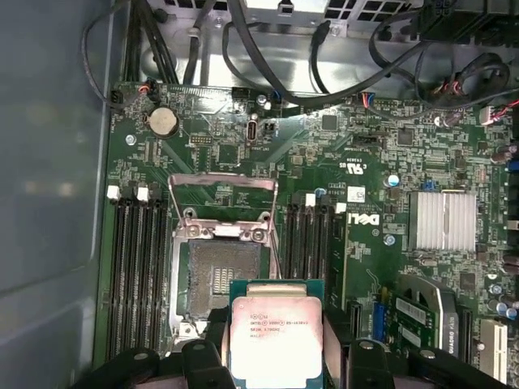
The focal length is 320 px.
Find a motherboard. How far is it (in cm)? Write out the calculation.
Pixel: (349, 190)
Endpoints: (103, 226), (506, 215)
Apparent span = sqrt((506 - 103)^2 + (226 - 215)^2) = 403 px
Physical span: about 30.3 cm
Depth = focal length * physical span / apparent span = 320 * 30.3 / 403 = 24.1 cm
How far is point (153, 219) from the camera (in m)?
0.233
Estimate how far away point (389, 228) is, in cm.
23.9
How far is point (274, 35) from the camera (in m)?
0.257
